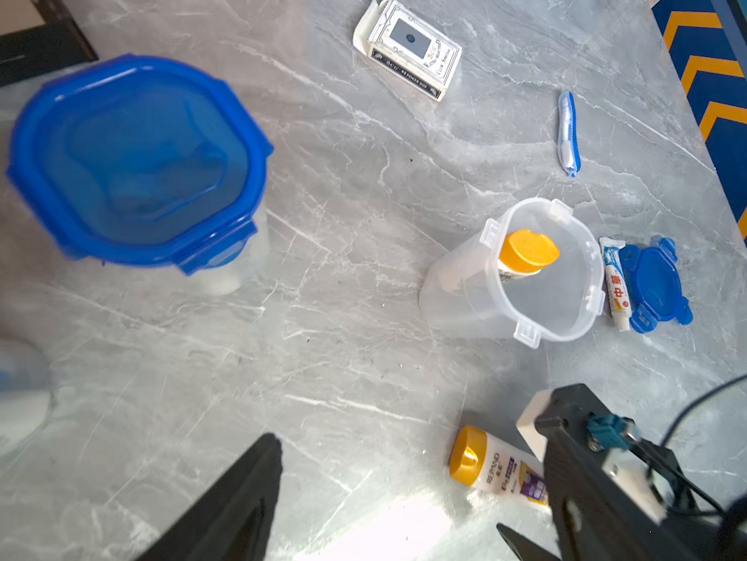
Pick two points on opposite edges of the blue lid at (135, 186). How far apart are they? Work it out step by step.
Actual size ≈ 8.3 cm
Edges: (125, 263), (154, 57)
Size in pixels = √((154 − 125)² + (263 − 57)²) = 208 px
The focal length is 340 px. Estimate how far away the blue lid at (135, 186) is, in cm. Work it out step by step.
Distance from the camera = focal length × actual size / size in pixels = 340 × 8.3 / 208 = 13.6 cm
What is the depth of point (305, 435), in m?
0.260
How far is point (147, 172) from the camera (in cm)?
13.5
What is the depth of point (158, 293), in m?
0.249
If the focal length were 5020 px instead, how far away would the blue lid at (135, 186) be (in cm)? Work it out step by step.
Distance from the camera = focal length × actual size / size in pixels = 5020 × 8.3 / 208 = 200.3 cm
